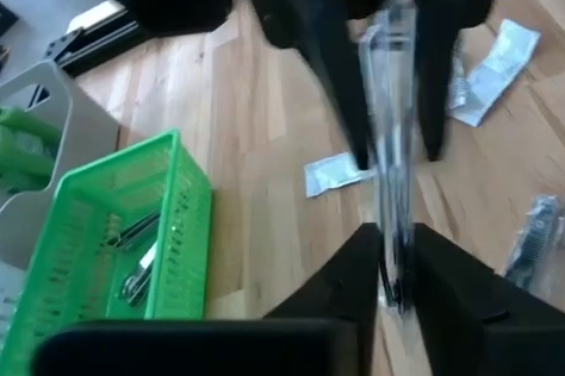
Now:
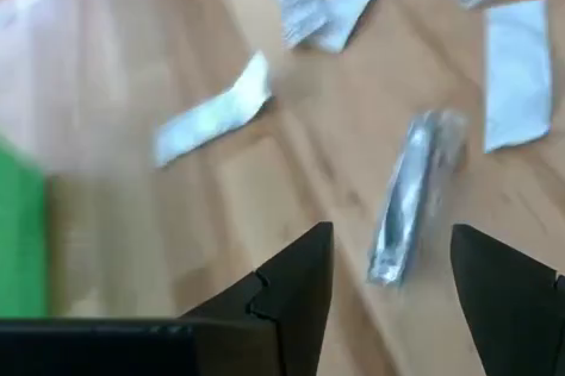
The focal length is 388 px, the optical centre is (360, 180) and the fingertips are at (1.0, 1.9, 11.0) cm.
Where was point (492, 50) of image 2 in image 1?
out of view
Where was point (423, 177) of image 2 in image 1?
[542, 255]
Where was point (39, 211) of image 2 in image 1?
[208, 214]
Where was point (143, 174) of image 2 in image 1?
[294, 199]
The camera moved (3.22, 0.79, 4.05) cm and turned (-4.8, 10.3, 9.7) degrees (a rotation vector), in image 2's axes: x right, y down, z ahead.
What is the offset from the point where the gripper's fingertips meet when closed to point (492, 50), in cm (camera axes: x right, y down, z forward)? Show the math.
In image 1: out of view, so can't triangulate
Depth ≈ 19.4 cm
Right of the camera = (x − centre x) × depth / focal length = (492 − 360) × 19.4 / 388 = 6.6 cm
Down from the camera = (y − centre y) × depth / focal length = (50 − 180) × 19.4 / 388 = -6.5 cm
From the fingertips = (right, down, depth) − fingertips = (6.6, -6.5, 19.4) − (1.0, 1.9, 11.0) = (5.6, -8.4, 8.4) cm
Between the fingers? no
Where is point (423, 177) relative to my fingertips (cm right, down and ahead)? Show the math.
In image 1: (542, 255)
Lens distortion: small
Corrected for the turn = (542, 255) rotated by (4.8, -10.3, -9.7) degrees = (468, 194)
Parallax in x = 468 − 423 = 45 px
Pixels from centre = 468 − 360 = 108 px
Depth = (focal length × move right − pixels from centre × move ahead) / parallax = (388 × 3.22 − 108 × 4.05) / 45 = (1249.36 − 437.4) / 45 = 811.96 / 45 = 18.0 cm
Right of the camera = (x − centre x) × depth / focal length = (423 − 360) × 18.0 / 388 = 2.9 cm
Down from the camera = (y − centre y) × depth / focal length = (177 − 180) × 18.0 / 388 = -0.1 cm
From the fingertips = (right, down, depth) − fingertips = (2.9, -0.1, 18.0) − (1.0, 1.9, 11.0) = (1.9, -2.0, 7.0) cm
Between the fingers? no
